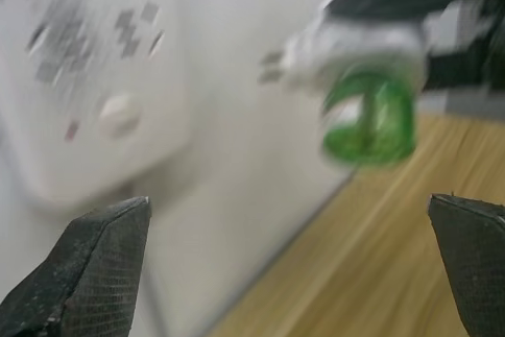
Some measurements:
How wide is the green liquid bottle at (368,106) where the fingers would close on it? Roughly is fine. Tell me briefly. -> Measured across, the green liquid bottle at (368,106) comes to 4 centimeters.
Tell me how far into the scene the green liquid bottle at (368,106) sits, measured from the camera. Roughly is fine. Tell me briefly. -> The green liquid bottle at (368,106) is at a depth of 18 centimeters.
